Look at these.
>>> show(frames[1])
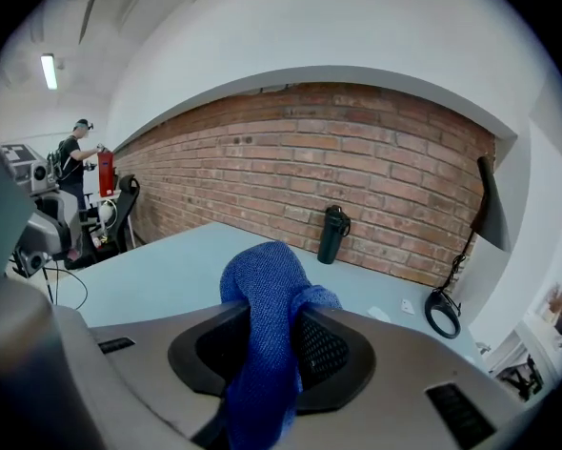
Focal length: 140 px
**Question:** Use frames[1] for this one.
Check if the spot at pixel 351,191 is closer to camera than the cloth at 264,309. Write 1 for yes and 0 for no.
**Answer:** 0

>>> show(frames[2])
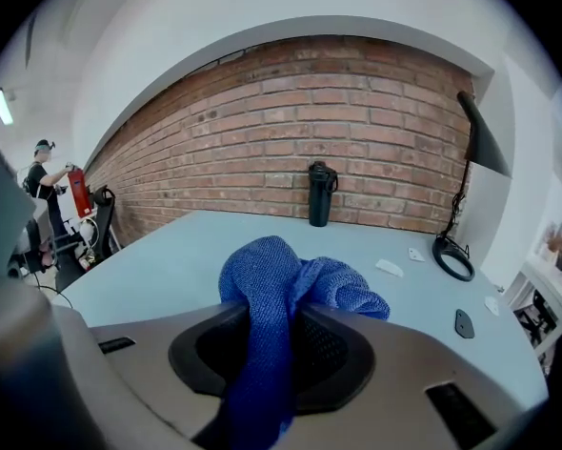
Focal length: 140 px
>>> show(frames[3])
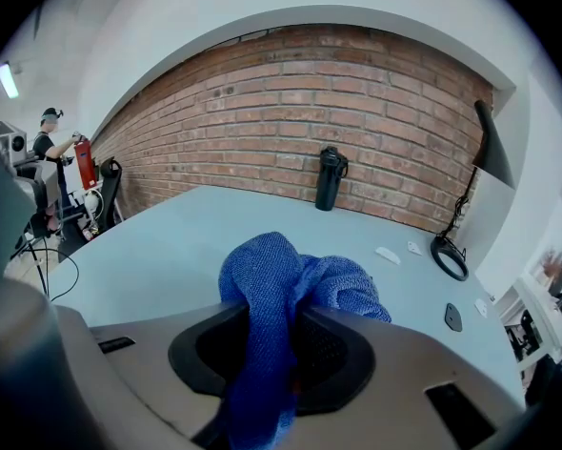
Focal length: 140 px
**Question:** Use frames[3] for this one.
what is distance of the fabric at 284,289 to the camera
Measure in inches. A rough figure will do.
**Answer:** 4 inches.

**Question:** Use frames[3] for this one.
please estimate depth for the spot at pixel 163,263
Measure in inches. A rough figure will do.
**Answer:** 10 inches.

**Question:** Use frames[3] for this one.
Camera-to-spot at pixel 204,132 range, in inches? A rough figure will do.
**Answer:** 23 inches.

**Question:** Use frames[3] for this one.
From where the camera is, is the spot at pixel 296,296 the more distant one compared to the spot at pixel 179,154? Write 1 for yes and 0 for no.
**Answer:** 0

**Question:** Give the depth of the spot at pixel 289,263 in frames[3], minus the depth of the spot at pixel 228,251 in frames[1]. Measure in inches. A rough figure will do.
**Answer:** -17 inches.

